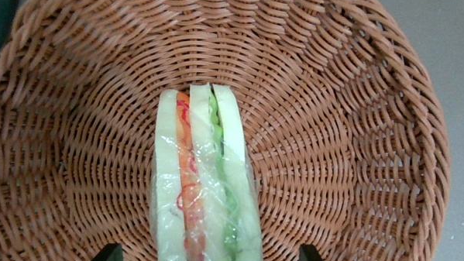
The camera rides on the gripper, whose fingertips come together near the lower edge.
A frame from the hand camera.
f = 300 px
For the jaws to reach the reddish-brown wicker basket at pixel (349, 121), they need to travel 9.5 cm to the right, 6.8 cm up and 6.5 cm forward.
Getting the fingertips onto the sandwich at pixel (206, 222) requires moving 0.1 cm to the left, 2.5 cm up and 1.9 cm back.
